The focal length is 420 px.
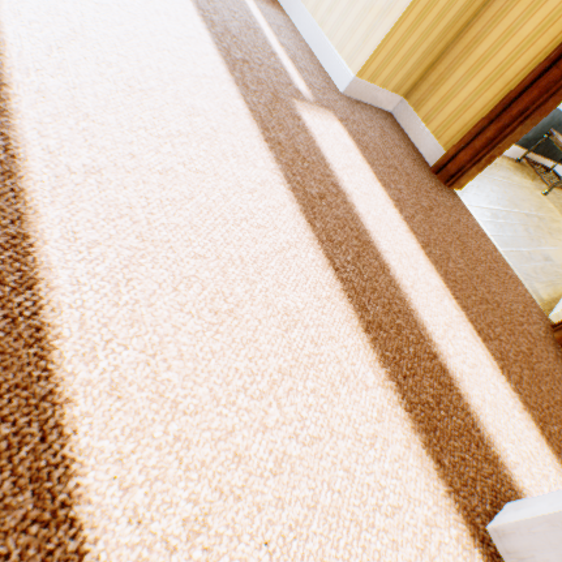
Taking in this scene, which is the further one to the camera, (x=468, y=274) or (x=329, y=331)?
(x=468, y=274)

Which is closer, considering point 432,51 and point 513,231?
point 432,51

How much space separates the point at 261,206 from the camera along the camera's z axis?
1781 millimetres

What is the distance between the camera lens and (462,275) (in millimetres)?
2481

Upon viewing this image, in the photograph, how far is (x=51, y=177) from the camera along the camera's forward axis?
129 cm

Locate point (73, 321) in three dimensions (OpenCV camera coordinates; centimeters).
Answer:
(-52, 10, 109)

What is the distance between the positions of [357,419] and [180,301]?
701 mm

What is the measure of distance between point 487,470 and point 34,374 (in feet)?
5.20

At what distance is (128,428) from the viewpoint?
102 centimetres

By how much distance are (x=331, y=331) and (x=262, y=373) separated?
38 centimetres

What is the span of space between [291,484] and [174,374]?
1.42 ft

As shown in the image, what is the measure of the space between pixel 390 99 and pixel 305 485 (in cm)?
320

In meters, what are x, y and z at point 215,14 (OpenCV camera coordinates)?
(-0.42, -1.75, 2.67)

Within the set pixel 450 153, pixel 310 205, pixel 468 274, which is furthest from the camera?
pixel 450 153

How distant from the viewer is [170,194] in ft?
5.00

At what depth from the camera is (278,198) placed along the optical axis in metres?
1.88

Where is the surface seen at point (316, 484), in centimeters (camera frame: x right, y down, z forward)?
(10, 57, 120)

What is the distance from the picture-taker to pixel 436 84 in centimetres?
324

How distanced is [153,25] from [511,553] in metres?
2.76

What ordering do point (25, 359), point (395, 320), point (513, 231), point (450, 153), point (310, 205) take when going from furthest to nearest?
1. point (513, 231)
2. point (450, 153)
3. point (310, 205)
4. point (395, 320)
5. point (25, 359)

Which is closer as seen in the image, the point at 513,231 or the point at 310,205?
the point at 310,205

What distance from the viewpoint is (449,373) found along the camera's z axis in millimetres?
1841

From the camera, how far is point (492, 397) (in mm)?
1922
